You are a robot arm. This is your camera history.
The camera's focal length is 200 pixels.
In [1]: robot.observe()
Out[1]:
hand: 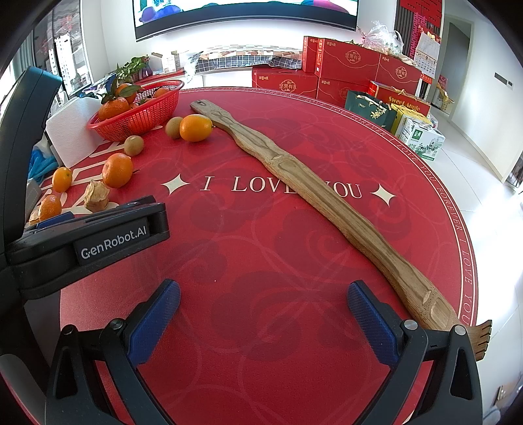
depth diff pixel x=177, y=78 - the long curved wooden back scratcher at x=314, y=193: 102.1 centimeters
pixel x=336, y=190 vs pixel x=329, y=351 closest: pixel x=329, y=351
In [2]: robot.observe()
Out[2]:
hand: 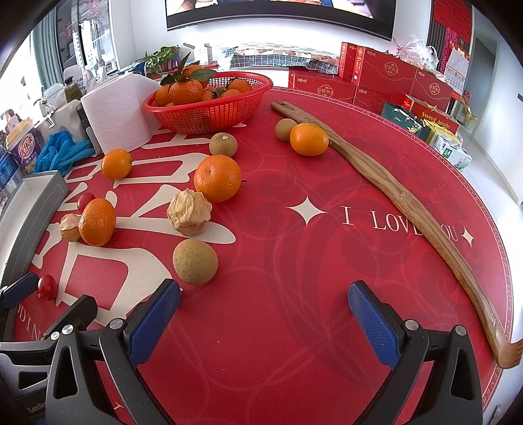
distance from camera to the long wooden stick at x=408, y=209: 14.1 centimeters
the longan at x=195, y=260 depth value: 10.2 centimeters
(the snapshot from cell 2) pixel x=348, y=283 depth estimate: 11.5 centimeters
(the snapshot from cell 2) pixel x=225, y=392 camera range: 7.8 centimeters
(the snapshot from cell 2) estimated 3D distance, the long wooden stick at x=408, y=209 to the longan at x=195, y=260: 17.0 centimeters
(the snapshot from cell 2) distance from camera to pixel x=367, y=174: 16.9 centimeters
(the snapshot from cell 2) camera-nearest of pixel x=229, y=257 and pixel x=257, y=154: pixel x=229, y=257
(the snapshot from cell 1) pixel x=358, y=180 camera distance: 17.4 centimeters
